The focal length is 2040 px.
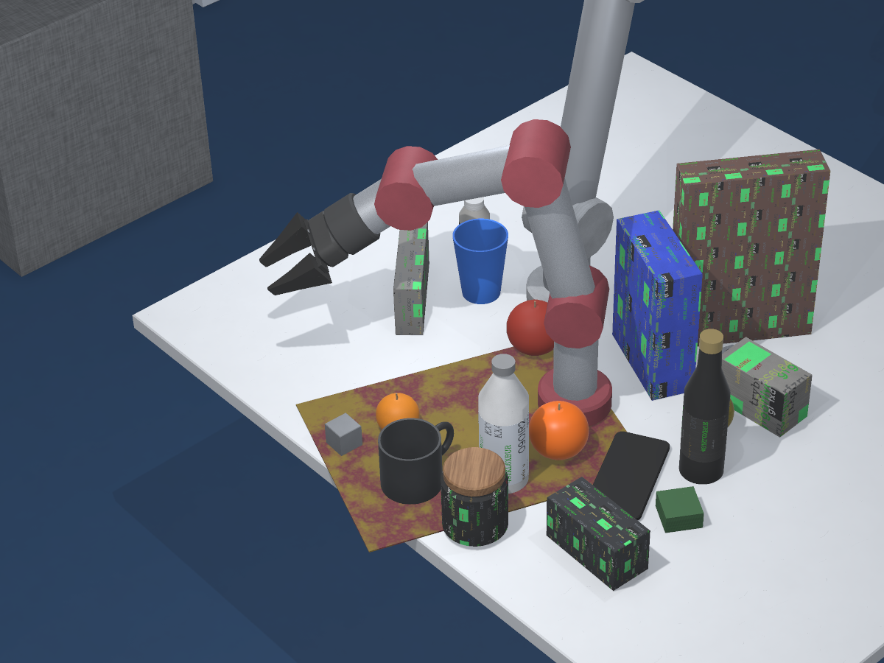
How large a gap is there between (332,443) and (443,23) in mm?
2801

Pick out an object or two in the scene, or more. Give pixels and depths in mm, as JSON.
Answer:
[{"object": "phone", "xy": [631, 471], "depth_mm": 2717}, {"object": "mug", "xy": [412, 459], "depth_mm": 2642}]

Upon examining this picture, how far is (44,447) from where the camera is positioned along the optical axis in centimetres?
414.3

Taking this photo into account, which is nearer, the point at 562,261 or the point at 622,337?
the point at 562,261

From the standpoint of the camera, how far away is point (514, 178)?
255.4 centimetres

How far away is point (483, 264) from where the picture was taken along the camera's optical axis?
116.47 inches

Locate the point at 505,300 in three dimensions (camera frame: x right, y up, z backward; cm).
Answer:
(9.5, 4.6, -302.3)

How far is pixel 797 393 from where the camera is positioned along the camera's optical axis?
9.027 feet

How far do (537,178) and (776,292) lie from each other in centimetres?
50.8

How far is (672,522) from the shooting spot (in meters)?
2.631

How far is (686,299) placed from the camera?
2.741 meters

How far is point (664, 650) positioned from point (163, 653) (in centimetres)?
146.0

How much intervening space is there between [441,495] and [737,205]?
580mm

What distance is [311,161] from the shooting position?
491.0 cm

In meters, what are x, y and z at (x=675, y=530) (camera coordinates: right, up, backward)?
(0.303, -0.259, -2.641)

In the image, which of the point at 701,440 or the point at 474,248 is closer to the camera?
the point at 701,440

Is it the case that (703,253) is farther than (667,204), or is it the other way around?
(667,204)

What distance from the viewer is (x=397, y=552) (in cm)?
389.0
